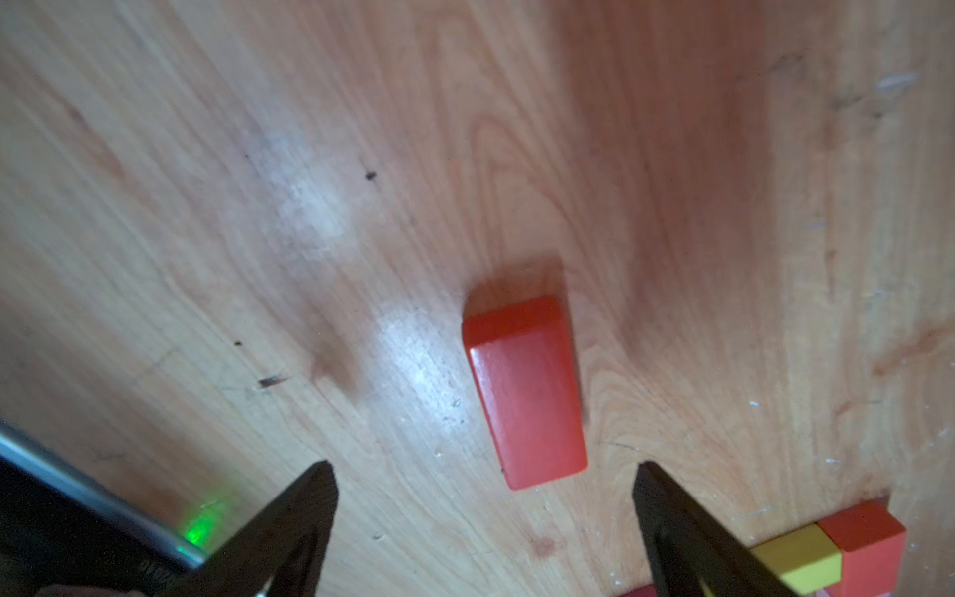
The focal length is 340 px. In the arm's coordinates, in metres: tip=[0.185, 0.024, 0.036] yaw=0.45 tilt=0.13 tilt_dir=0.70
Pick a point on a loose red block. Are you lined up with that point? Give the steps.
Loose red block: at (527, 393)
Spot straight below the gripper: (473, 412)
Gap right in the picture ≈ 0.015 m
Gap up in the picture ≈ 0.019 m
Picture right, in the arm's axes = (cos(yaw), sin(yaw)) = (cos(0.45), sin(0.45)) = (0.900, 0.435)
Picture up, in the arm's axes = (-sin(yaw), cos(yaw)) = (-0.435, 0.900)
Move = gap right * picture right + gap up * picture up = 0.015 * (0.900, 0.435) + 0.019 * (-0.435, 0.900) = (0.005, 0.024) m
Target = tip + move = (0.185, 0.024) + (0.005, 0.024) = (0.190, 0.048) m
Distance to move = sqrt(0.005^2 + 0.024^2) = 0.025 m
Lined up (within 0.02 m)? 0.025 >= 0.02, so no
